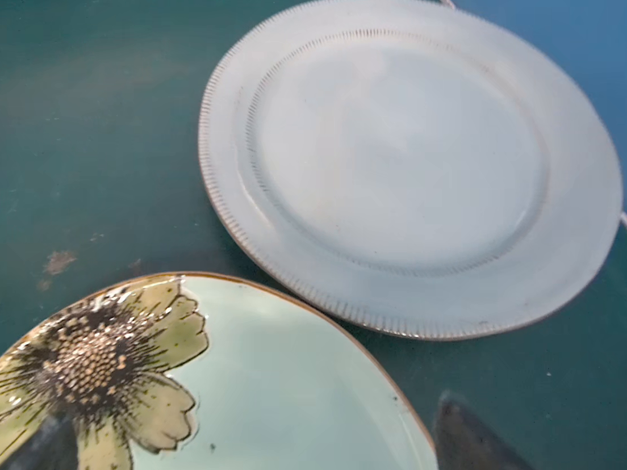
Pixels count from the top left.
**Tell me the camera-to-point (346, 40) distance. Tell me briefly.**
Looks like 26.5 cm.

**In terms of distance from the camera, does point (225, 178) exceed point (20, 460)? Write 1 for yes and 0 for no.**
1

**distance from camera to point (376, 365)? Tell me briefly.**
Its depth is about 16.8 cm.

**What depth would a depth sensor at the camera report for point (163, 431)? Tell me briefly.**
Maybe 15.3 cm.

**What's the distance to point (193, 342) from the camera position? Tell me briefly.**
About 16.6 cm.

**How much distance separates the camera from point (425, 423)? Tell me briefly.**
Close to 18.2 cm.

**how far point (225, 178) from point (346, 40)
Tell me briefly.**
roughly 13.6 cm

